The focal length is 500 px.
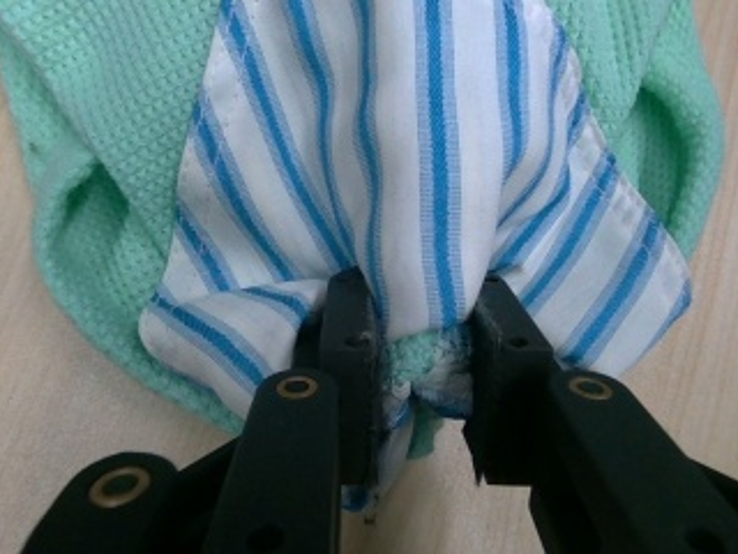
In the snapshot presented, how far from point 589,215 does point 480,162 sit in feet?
0.106

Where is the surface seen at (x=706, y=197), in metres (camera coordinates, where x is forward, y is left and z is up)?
(0.117, -0.079, 0.019)

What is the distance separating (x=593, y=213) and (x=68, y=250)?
10.1 centimetres

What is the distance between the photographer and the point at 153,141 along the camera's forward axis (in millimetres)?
91

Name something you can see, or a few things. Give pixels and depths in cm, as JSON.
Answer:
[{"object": "green knit cloth", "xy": [88, 128], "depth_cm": 9.1}, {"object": "striped cloth", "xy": [423, 148], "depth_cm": 7.7}]

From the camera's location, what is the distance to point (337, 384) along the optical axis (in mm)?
74

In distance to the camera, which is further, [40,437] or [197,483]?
[40,437]

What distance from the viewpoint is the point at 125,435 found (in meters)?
0.107

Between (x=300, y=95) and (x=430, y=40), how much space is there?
2.5 centimetres

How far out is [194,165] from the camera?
8.9cm

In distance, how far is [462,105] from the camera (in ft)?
0.254

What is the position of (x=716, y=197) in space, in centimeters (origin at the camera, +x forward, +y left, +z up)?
(13.5, -9.4, 2.2)

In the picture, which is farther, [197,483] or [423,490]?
[423,490]

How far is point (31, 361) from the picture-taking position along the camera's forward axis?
0.107m

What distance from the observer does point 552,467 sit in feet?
0.229

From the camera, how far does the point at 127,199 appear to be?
0.095 m

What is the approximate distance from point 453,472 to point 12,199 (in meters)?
0.118

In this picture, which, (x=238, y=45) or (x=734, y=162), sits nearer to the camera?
(x=238, y=45)
